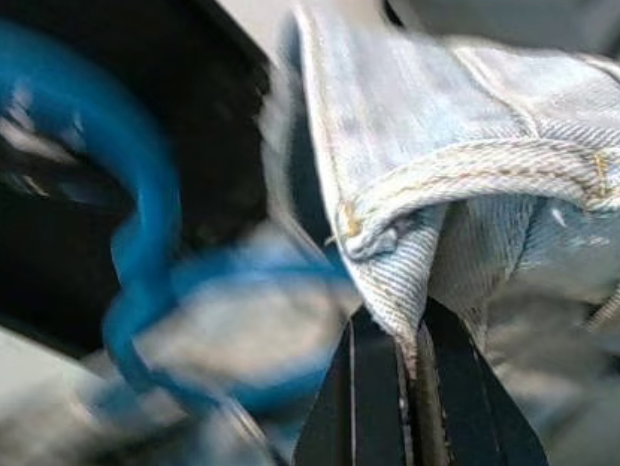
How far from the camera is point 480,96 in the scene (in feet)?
0.399

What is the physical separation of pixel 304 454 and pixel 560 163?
6.1 cm

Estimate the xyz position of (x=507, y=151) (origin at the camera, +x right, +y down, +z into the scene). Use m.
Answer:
(0.032, -0.013, 0.095)

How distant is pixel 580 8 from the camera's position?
89.2 centimetres

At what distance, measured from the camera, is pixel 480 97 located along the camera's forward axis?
12.1 centimetres

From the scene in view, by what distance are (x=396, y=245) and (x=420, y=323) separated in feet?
0.040

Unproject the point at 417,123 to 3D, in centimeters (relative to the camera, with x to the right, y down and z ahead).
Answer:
(2.0, -2.1, 11.3)

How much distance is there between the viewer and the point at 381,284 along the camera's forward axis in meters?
0.089

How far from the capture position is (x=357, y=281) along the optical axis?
9.1 cm

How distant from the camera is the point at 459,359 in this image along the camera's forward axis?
0.082m

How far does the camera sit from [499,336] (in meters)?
0.119

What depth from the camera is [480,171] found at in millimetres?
93

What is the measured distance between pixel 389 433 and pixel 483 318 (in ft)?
0.141

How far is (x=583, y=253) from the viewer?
0.360 ft

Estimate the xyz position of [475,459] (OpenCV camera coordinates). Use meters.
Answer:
(0.019, 0.026, 0.069)

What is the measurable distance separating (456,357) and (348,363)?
0.015 meters

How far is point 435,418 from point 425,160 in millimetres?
41
